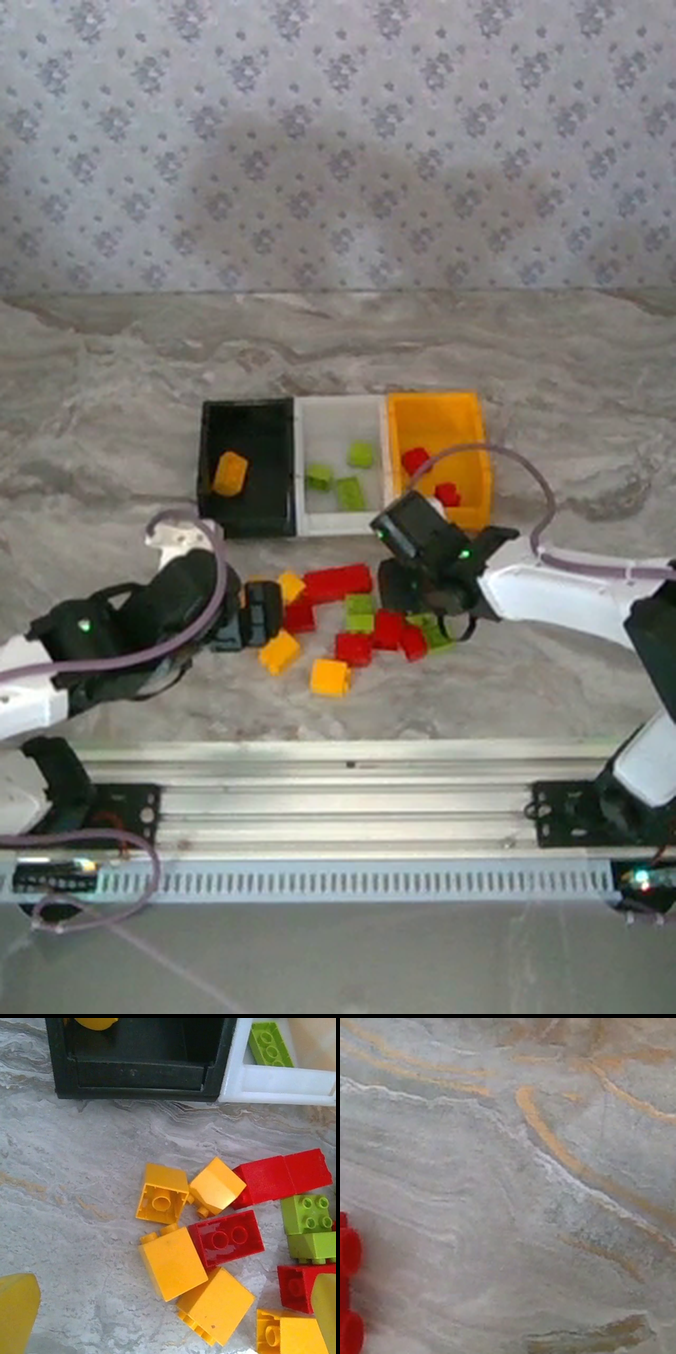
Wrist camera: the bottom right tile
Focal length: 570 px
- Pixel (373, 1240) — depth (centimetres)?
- 11.8cm.
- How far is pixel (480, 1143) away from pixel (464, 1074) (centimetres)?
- 1.4cm.
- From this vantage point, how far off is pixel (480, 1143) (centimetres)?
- 11.4cm.
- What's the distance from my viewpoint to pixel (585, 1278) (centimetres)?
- 10.9cm.
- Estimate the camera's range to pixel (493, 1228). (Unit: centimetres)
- 11.3cm.
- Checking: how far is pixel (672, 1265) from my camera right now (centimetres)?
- 10.6cm.
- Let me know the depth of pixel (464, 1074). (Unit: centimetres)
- 11.5cm.
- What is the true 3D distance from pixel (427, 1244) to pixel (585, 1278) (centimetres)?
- 3.2cm.
